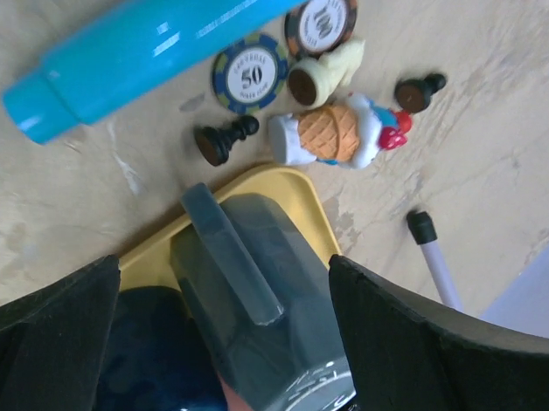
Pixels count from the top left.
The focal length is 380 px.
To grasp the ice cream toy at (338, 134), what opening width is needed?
About 0.036 m across.
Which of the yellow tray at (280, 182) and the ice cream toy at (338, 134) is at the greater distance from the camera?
The yellow tray.
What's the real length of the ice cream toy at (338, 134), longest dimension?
That's around 0.080 m.
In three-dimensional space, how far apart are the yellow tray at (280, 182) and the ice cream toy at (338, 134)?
Somewhere around 0.053 m.
